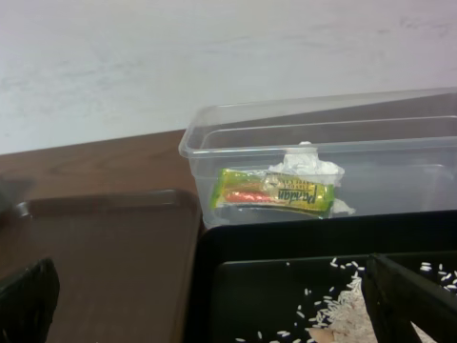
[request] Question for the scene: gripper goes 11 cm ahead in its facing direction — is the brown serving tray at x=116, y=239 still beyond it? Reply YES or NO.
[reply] YES.
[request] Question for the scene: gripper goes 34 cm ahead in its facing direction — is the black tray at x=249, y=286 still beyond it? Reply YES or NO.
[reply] NO.
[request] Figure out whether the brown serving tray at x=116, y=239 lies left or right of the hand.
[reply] Left, I think.
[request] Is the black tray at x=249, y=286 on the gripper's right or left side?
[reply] My answer: right.
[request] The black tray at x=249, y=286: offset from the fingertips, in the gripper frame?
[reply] Measured from the fingertips in gripper coordinates, the black tray at x=249, y=286 lies 4.2 cm to the right, 14.5 cm down and 14.3 cm forward.
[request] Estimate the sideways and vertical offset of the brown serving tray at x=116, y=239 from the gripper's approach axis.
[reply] Shift 10.7 cm to the left and 16.2 cm down.
